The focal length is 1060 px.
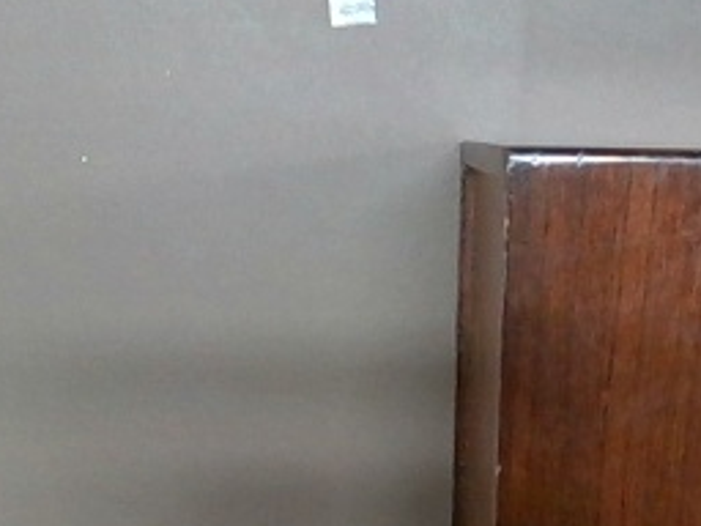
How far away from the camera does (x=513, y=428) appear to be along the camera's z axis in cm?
37.0

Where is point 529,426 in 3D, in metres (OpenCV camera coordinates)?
(0.063, 0.057, 0.370)

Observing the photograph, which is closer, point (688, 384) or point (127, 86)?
point (688, 384)

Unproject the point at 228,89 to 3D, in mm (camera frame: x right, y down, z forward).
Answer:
(-64, -92, 566)

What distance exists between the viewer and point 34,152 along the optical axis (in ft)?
1.873

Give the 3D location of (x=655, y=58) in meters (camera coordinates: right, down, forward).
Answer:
(0.162, -0.108, 0.562)

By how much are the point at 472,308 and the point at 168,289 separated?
6.91 inches

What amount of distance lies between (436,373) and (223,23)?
220 millimetres

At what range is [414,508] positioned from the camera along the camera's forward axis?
589 mm

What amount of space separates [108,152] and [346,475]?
8.61 inches

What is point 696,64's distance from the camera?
562mm

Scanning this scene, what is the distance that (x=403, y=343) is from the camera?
22.83 inches

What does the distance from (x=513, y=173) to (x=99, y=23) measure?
11.49 inches

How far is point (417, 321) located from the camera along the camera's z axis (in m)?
0.579

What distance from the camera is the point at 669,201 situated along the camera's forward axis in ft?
1.184

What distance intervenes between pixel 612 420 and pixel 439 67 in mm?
255

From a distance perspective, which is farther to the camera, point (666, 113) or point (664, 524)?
point (666, 113)

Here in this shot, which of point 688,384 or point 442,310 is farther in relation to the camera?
point 442,310

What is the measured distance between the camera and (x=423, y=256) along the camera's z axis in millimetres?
575

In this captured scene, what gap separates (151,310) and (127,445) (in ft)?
0.252

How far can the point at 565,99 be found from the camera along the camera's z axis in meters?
0.565
